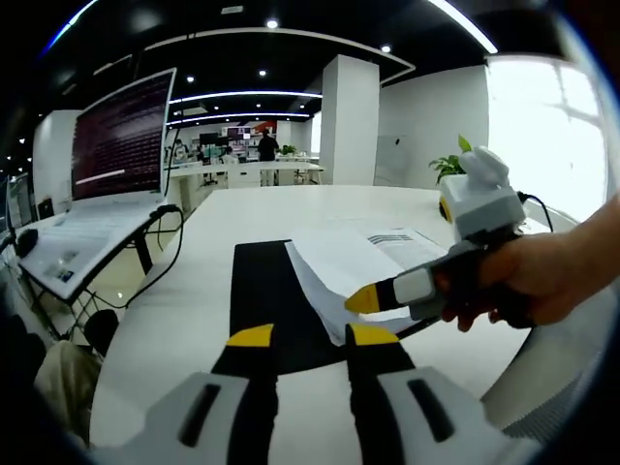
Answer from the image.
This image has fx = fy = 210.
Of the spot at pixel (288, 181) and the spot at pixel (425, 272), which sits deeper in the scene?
the spot at pixel (288, 181)
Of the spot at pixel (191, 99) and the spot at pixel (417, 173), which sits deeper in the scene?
the spot at pixel (191, 99)
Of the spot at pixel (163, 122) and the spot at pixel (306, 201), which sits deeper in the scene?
the spot at pixel (306, 201)
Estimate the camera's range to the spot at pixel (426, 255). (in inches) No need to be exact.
~15 inches
